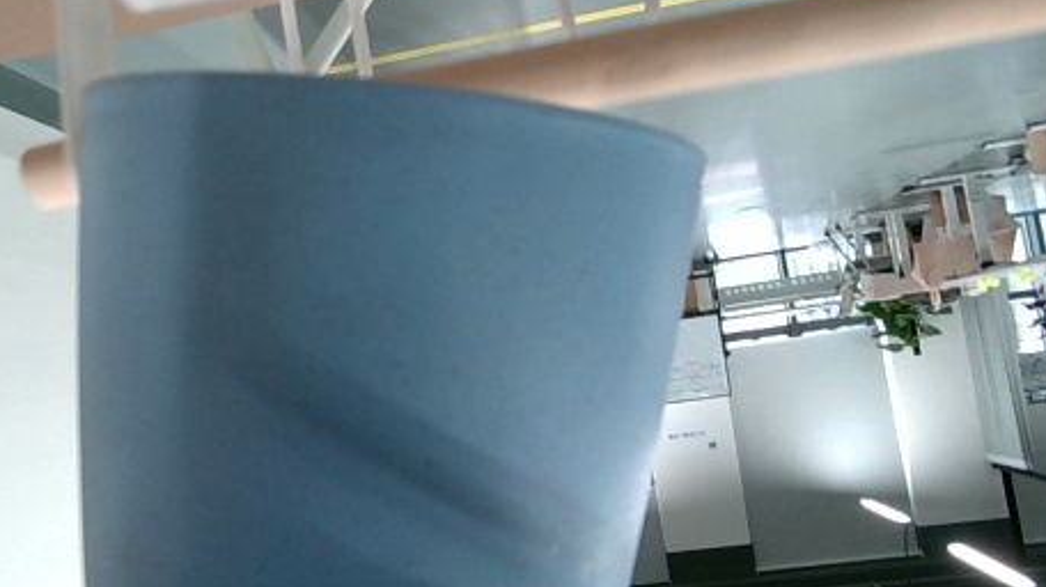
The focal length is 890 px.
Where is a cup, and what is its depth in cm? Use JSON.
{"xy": [381, 306], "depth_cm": 8.2}
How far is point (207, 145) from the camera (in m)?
0.081
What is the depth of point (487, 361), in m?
0.085
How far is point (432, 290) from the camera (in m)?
0.082
